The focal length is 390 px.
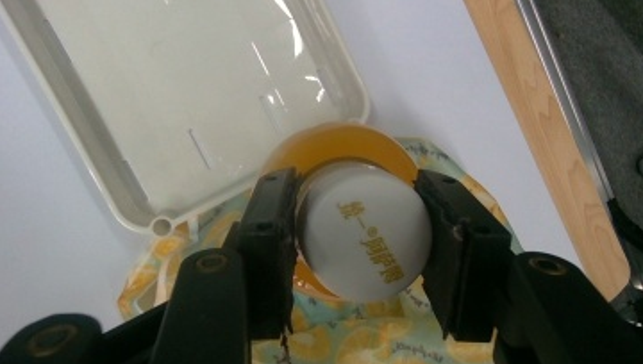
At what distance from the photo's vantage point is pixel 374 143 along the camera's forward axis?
129mm

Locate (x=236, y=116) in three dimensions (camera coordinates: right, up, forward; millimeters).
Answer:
(-69, 53, 317)

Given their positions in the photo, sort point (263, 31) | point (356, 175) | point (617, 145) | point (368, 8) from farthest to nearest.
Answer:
1. point (617, 145)
2. point (368, 8)
3. point (263, 31)
4. point (356, 175)

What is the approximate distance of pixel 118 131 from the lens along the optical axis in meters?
0.29

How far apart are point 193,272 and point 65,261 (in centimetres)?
28.3

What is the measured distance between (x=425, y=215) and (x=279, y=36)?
0.27m

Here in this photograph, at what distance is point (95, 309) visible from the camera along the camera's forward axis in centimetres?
29.6

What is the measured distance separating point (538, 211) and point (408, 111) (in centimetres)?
17.6

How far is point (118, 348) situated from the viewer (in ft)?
0.21

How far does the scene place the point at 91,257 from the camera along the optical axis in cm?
29.4

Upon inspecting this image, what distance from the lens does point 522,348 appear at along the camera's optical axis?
6.9 cm

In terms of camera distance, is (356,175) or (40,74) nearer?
(356,175)

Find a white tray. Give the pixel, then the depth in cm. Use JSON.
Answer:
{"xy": [74, 138], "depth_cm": 25.6}

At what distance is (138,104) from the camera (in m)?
0.30

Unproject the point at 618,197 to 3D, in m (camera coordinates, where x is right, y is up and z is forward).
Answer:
(0.925, -0.047, 1.208)

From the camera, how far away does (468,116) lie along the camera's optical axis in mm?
375

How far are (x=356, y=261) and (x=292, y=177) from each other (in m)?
0.03

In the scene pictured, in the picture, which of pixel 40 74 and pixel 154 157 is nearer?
pixel 40 74
